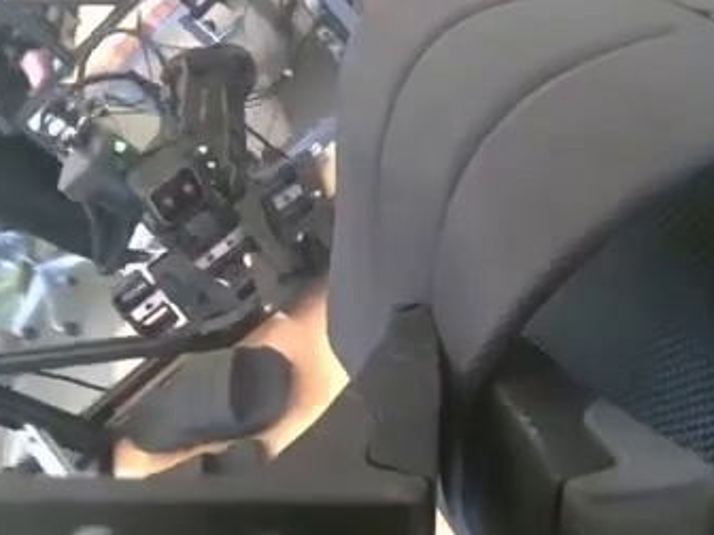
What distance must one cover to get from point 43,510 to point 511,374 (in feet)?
0.193

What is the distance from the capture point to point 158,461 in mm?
828

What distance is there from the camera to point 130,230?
1.890ft

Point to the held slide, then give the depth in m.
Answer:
(657, 181), 0.082 m

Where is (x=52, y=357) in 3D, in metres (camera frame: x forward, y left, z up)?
(0.782, 0.341, -0.101)

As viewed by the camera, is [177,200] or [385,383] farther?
[177,200]

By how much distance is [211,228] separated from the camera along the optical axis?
577 mm

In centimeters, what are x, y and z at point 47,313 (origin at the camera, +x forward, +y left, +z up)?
(330.5, 146.2, -21.4)

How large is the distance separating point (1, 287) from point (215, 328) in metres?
2.907

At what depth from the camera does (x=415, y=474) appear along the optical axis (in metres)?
0.063

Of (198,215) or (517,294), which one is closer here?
(517,294)

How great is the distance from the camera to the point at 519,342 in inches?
3.66

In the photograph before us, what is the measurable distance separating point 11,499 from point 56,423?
91.6 centimetres

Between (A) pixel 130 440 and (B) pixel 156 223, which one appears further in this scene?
(A) pixel 130 440

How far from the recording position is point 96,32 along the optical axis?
2.199 meters

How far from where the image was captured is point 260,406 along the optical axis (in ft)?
2.379

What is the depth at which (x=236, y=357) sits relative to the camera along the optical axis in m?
0.765
